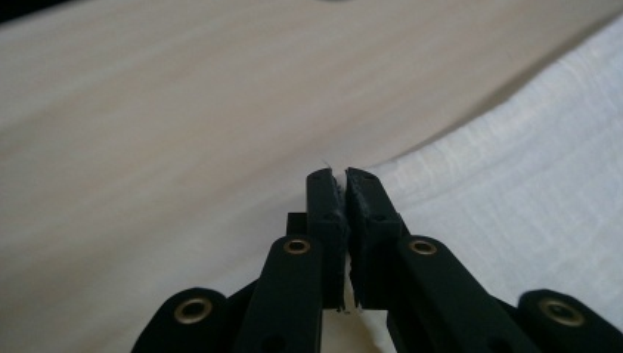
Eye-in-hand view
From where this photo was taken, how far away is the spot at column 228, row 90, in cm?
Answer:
18.4 cm or so.
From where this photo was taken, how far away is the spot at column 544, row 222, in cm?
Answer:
14.2 cm or so.
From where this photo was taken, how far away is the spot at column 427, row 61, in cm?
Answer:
19.3 cm or so.
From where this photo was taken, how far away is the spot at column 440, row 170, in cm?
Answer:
15.6 cm or so.
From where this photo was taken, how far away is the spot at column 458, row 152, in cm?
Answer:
16.1 cm or so.
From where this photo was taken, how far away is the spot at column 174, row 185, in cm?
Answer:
15.5 cm or so.
